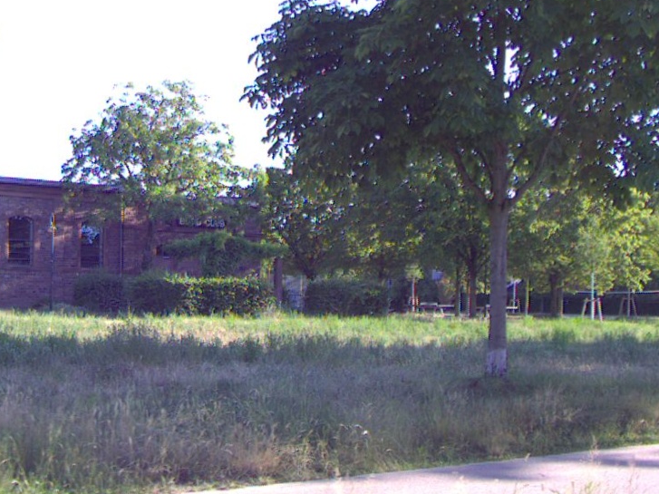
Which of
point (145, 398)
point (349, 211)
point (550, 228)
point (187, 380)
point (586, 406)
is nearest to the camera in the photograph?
point (145, 398)

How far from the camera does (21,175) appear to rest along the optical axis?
4583 cm

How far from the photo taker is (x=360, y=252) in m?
56.5

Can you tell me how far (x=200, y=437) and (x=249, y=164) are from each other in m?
43.1

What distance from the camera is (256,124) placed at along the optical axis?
36.9ft

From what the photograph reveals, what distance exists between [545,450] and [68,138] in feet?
136

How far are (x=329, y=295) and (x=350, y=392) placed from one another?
32474mm

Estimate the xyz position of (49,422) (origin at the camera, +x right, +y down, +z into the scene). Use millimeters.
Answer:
(-2111, 1277, 6450)

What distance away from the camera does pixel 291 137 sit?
1035cm

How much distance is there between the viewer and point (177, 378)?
8.60 meters

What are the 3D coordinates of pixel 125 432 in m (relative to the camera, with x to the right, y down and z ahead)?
(-1.56, 1.37, 6.64)

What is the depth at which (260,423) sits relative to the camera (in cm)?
736

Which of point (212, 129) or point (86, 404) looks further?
point (212, 129)

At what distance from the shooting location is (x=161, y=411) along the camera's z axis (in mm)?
6858

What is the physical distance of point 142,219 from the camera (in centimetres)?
4816

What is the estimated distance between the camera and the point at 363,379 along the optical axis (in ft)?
34.0

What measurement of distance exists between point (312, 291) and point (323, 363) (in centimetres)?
2872

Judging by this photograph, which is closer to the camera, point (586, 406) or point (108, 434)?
point (108, 434)

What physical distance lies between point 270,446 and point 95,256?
3693 centimetres

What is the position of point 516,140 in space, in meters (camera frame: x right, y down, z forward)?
(2.29, -1.29, 12.15)

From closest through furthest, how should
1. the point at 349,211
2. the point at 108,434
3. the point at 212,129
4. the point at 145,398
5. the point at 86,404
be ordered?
the point at 108,434, the point at 86,404, the point at 145,398, the point at 212,129, the point at 349,211

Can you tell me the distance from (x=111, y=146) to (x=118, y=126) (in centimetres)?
193

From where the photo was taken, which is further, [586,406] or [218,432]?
[586,406]
